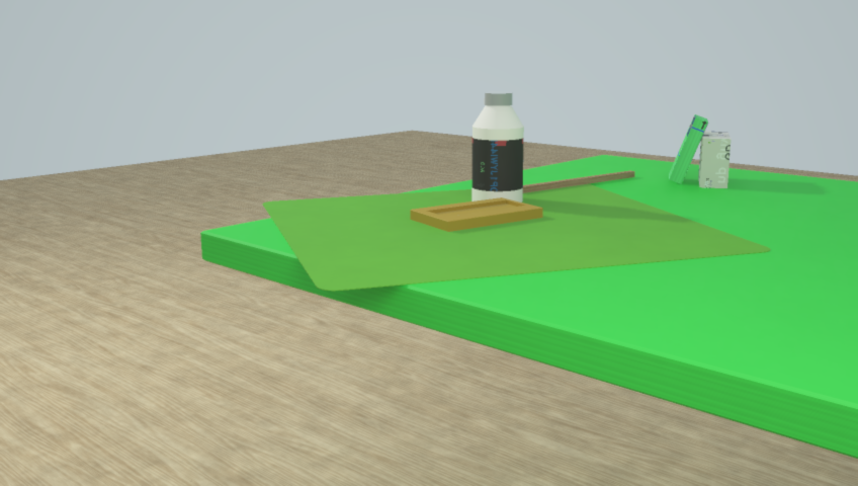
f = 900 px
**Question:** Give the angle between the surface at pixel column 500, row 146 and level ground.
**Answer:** 90 degrees

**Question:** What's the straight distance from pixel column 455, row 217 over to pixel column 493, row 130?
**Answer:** 14 centimetres

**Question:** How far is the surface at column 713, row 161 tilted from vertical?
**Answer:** 0 degrees

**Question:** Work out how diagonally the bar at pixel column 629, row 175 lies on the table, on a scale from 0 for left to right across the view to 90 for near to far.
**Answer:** 36 degrees

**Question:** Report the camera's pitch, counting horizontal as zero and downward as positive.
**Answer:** 14 degrees

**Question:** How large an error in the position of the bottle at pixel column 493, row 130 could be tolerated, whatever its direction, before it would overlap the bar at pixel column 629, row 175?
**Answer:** 2 centimetres

